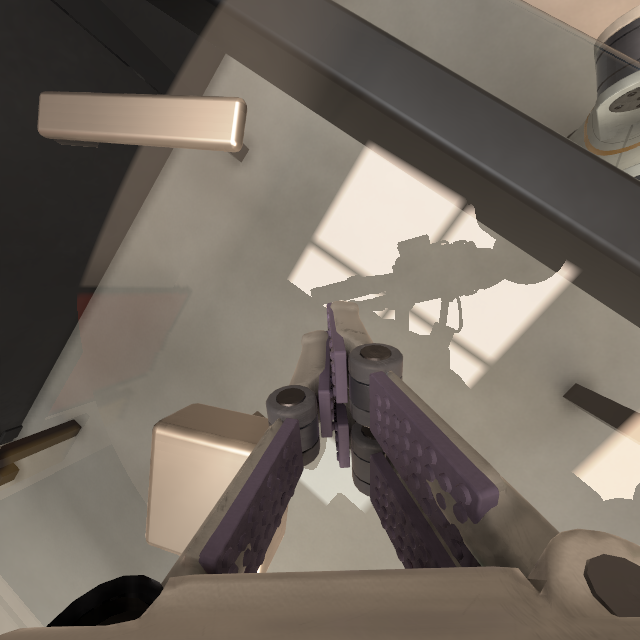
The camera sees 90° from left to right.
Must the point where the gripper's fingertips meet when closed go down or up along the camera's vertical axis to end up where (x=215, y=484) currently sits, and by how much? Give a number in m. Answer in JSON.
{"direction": "down", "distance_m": 0.041}

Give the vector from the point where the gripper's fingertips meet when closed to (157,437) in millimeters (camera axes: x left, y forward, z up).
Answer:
(66, -9, -26)

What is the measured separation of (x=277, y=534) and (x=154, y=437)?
61 millimetres

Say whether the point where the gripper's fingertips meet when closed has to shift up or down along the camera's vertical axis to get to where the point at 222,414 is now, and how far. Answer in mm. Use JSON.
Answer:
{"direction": "down", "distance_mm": 22}

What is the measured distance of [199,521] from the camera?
0.118 m

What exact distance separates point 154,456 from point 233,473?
0.033 m

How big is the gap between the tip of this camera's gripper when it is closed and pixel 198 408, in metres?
0.062

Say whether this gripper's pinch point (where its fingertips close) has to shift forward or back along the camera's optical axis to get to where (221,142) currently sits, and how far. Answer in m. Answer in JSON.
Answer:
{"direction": "forward", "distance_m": 0.025}

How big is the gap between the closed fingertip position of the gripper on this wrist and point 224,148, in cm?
11.9

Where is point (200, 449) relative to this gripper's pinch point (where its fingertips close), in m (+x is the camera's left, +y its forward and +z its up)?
(0.048, -0.014, -0.029)

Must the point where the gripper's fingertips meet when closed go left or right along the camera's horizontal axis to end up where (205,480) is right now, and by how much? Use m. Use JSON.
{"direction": "left", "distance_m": 0.047}

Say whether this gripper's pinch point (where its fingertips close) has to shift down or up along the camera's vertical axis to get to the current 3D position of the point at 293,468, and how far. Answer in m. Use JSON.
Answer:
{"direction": "down", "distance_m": 0.020}

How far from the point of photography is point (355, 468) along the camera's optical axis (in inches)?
3.82

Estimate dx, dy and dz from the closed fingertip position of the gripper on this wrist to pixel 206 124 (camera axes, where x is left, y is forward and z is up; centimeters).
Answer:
(6.1, 2.6, 11.4)

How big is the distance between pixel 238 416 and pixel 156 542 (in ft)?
0.181

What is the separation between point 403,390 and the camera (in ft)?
0.235

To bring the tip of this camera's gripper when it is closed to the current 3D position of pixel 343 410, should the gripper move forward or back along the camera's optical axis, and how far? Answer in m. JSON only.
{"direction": "back", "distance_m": 0.022}

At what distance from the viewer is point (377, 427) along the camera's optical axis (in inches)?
3.07

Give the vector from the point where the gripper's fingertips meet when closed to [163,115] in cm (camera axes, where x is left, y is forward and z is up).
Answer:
(8.4, 3.2, 12.2)

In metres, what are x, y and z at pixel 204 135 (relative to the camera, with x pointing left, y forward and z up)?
(0.057, 0.156, 0.091)
